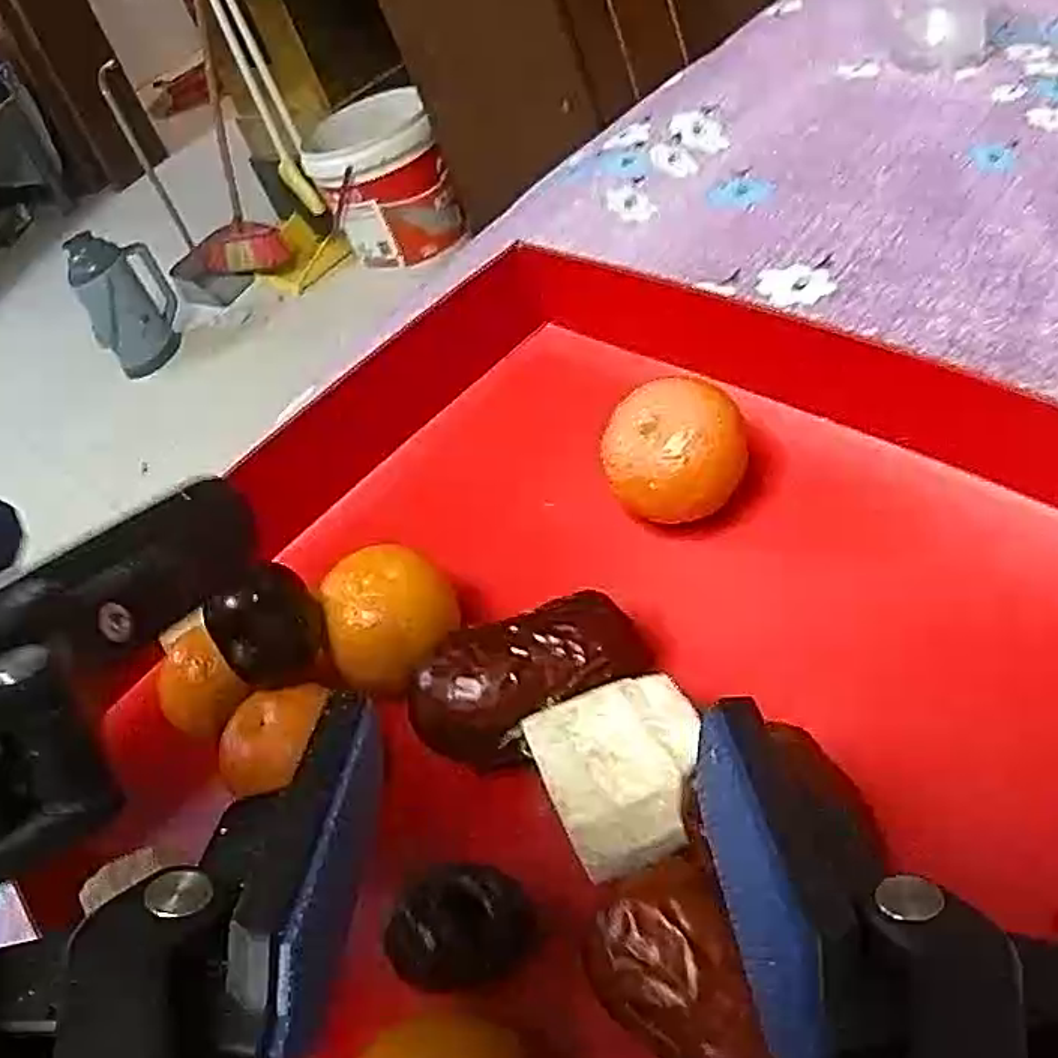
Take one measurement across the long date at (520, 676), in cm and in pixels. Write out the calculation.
Actual span ≈ 5.1 cm
Opposite edges: (426, 745), (618, 606)
Apparent span = √((618 − 426)² + (745 − 606)²) = 237 px
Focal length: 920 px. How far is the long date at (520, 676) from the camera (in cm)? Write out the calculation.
Distance from the camera = focal length × actual span ÷ apparent span = 920 × 5.1 ÷ 237 = 19.8 cm
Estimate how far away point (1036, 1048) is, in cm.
6.0
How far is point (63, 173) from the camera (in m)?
3.376
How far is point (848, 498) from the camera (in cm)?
22.3
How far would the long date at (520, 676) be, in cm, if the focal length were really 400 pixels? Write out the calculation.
Distance from the camera = focal length × actual span ÷ apparent span = 400 × 5.1 ÷ 237 = 8.6 cm
